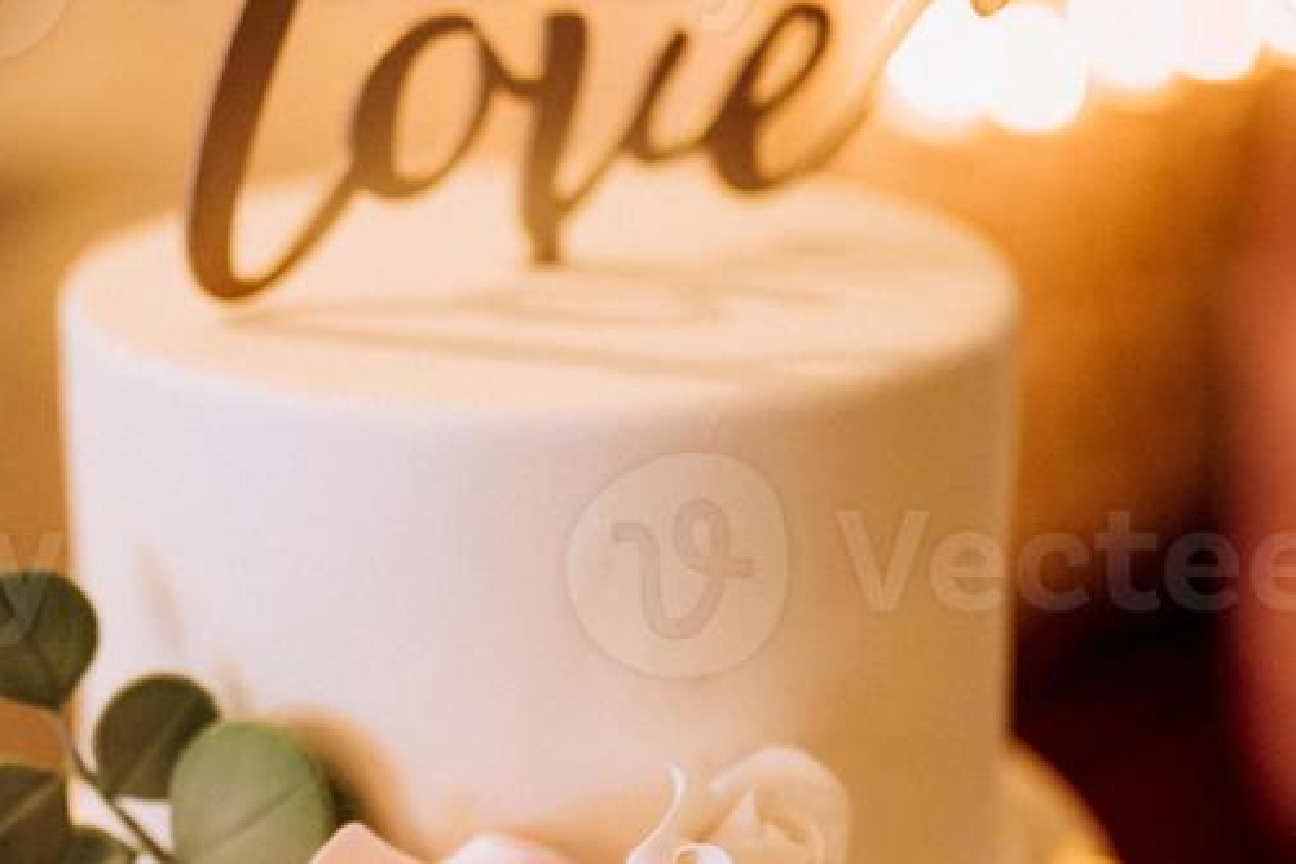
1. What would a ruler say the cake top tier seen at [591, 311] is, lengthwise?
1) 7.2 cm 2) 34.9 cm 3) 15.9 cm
3)
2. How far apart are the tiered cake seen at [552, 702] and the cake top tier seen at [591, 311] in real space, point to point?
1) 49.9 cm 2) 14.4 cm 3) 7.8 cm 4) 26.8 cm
3)
